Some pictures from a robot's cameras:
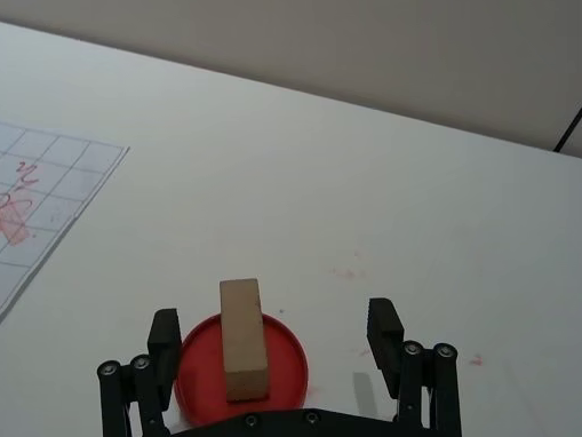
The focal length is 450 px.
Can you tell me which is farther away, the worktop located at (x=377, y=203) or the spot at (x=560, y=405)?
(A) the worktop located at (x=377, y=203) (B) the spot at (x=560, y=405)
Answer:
A
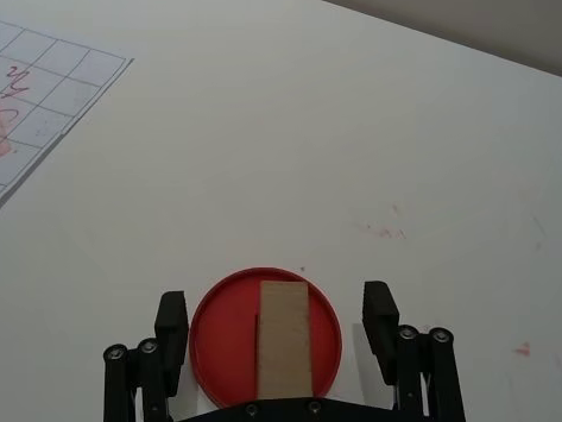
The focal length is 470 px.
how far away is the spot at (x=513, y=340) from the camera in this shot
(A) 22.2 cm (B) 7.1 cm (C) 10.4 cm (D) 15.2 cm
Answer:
A
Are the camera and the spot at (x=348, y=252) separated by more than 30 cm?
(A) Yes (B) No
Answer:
B
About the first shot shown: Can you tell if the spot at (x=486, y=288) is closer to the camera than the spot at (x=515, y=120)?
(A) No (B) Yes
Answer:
B
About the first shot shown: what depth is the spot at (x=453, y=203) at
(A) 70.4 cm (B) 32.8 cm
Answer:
B
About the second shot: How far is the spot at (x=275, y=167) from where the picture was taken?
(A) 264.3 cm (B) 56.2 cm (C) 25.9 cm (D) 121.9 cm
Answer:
C
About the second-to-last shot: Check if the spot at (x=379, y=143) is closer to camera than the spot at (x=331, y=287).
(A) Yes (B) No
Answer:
B
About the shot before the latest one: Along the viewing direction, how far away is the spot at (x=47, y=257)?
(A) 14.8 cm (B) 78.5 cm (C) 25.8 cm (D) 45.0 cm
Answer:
C
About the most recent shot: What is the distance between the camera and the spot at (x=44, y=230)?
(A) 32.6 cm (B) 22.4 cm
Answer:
B
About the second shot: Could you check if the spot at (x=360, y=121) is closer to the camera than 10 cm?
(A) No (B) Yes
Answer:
A
